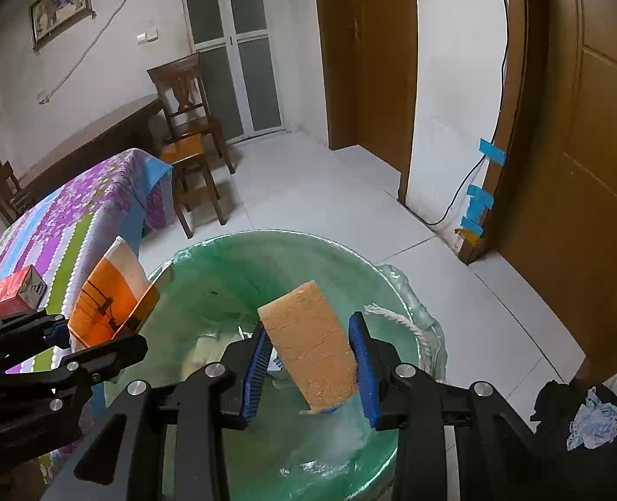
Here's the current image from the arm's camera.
Find the distance between the tan sponge at (313, 342) and the camera.
Answer:
9.5 cm
Find the distance between the bin liner at (209, 277) and the camera.
Answer:
25.1 cm
Find the distance between the spot at (415, 259) and the camera.
Answer:
115.2 cm
Find the distance between the spot at (367, 130) and the camera.
Answer:
181.3 cm
